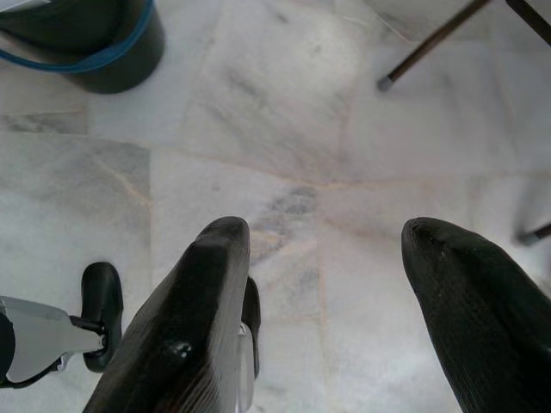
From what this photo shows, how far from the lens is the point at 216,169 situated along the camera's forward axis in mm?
710

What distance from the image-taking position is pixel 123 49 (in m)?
0.580

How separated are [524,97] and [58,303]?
1.133m

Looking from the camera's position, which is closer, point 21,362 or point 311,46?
point 21,362

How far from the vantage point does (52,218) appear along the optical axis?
27.32 inches

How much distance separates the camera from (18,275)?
0.684 m

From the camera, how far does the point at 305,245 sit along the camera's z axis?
69.9 cm

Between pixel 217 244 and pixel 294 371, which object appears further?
pixel 294 371

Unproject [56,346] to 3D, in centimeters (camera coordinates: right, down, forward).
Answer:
(-27.6, 18.4, 44.4)

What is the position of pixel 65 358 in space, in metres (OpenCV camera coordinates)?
(-0.286, 0.216, 0.480)

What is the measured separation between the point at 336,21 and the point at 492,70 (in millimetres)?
404

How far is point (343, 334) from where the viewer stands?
0.682 metres

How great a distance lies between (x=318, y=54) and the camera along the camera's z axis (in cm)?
75.1

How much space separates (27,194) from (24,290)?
18.9cm

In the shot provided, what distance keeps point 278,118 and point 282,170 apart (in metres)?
0.112

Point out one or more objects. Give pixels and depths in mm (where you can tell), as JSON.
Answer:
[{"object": "rubbish bin", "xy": [82, 39]}, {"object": "bench", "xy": [430, 44], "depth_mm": 680}]

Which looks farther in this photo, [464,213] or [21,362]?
[464,213]

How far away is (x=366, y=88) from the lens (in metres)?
0.750
